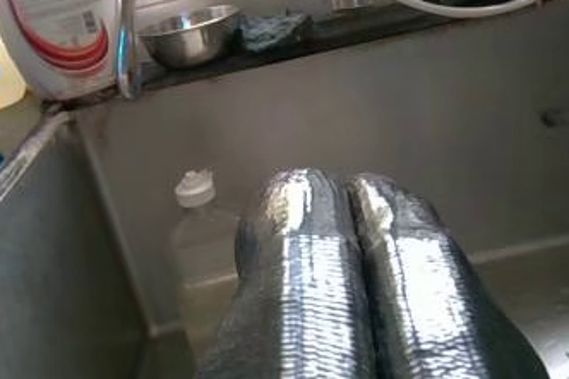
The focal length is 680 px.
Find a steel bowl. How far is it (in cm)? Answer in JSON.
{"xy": [192, 38], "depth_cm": 53.4}
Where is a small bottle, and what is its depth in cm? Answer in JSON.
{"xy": [204, 235], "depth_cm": 51.6}
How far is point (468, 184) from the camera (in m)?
0.60
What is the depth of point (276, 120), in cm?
56.7
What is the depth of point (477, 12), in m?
0.52
